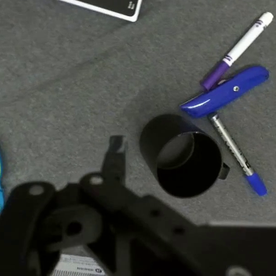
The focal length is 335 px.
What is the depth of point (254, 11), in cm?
47.9
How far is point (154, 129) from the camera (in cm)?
44.4
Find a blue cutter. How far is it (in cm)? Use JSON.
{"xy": [231, 93], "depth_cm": 48.0}
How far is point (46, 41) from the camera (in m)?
0.413
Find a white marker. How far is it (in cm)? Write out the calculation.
Location: (246, 43)
Opposite edges: (204, 88), (271, 13)
Apparent size = sqrt((271 - 204)^2 + (88 - 13)^2) = 101 px
Real size: about 14.2 cm
Depth = focal length * real size / apparent size = 335 * 14.2 / 101 = 47.1 cm
